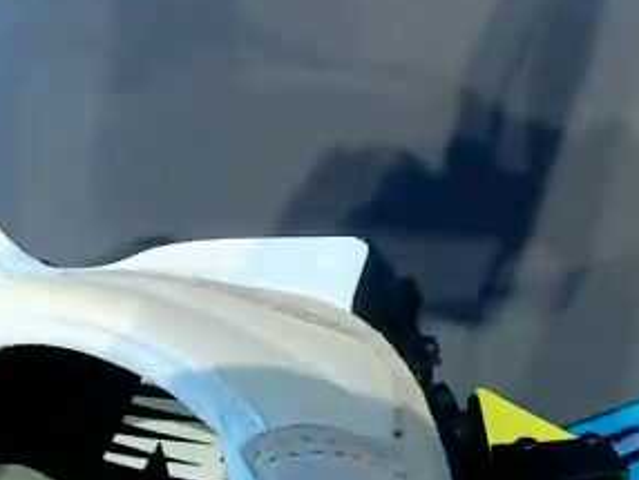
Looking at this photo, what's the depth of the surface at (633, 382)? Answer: 35.3 cm.
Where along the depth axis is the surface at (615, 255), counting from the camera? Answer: 35.9 cm.
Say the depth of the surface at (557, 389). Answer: 36.1 cm.
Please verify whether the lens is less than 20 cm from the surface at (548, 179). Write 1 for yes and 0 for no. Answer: 0
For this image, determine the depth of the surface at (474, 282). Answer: 37.1 cm.
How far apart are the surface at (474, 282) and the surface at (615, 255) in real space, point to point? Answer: 13.5 cm.
